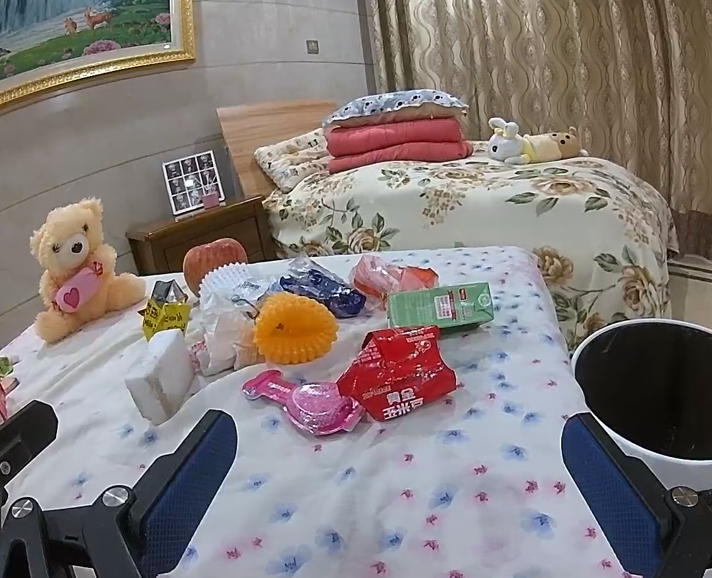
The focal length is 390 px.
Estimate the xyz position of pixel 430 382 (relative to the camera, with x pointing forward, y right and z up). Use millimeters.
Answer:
(245, 48, -60)

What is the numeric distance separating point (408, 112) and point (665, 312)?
45.87 inches

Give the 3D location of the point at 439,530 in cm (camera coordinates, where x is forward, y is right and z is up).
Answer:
(16.2, 3.8, -11.8)

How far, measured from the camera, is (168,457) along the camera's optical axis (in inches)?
3.26

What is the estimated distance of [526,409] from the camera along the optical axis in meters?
0.23

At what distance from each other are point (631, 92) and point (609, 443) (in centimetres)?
205.2

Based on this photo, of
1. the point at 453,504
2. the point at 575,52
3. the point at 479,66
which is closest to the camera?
the point at 453,504

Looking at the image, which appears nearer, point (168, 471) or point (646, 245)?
point (168, 471)

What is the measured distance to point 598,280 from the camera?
0.79 metres

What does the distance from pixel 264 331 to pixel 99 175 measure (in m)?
1.57

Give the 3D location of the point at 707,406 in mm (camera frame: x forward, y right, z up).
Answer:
(262, 355, -119)

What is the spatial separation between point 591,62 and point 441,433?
6.769 ft

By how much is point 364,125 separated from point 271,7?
109.1 centimetres

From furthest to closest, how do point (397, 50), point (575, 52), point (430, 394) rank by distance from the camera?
1. point (397, 50)
2. point (575, 52)
3. point (430, 394)

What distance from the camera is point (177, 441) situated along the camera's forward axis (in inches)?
10.02

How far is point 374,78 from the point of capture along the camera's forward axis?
2392 millimetres

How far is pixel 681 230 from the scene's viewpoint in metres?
1.42

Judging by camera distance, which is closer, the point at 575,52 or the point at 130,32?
the point at 130,32

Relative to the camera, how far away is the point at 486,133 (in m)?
1.98

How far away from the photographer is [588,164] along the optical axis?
1.07 meters

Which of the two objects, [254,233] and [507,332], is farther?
[254,233]

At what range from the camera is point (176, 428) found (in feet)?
0.87

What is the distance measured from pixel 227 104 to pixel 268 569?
6.563 ft
